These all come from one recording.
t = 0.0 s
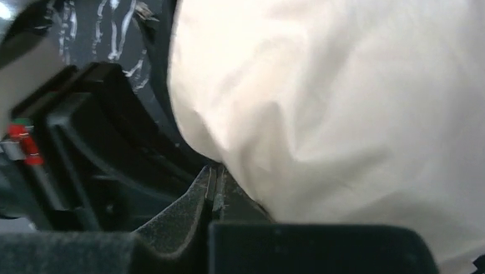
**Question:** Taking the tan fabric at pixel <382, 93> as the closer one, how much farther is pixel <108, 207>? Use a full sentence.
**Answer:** Pixel <108, 207> sits deeper in the scene than the tan fabric at pixel <382, 93>, by 74mm.

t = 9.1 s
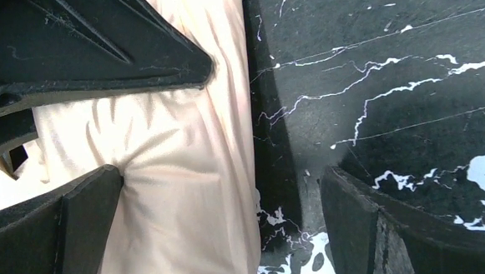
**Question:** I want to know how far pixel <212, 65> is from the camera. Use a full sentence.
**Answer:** The range from the camera to pixel <212, 65> is 152mm.

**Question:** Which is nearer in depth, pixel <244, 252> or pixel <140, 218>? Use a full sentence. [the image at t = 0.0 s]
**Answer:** Between pixel <244, 252> and pixel <140, 218>, the one that comes first in depth is pixel <244, 252>.

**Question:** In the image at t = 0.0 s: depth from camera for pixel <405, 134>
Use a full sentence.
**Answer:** Pixel <405, 134> is at a depth of 107mm.

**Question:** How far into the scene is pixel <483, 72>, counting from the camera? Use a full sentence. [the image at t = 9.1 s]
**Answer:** In camera coordinates, pixel <483, 72> has a depth of 139mm.

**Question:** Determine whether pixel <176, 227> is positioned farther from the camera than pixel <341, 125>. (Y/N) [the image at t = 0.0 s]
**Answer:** N

